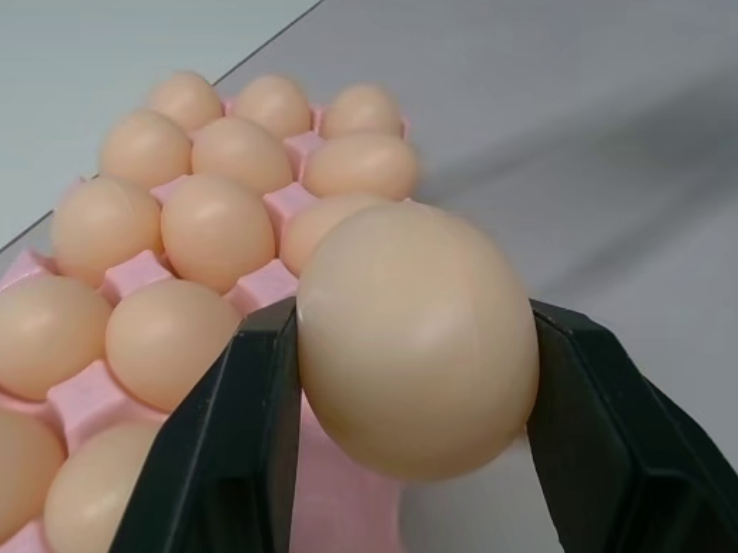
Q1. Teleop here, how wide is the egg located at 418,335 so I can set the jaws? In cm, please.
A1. Approximately 3.6 cm

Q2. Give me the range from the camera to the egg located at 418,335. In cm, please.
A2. Approximately 8.0 cm

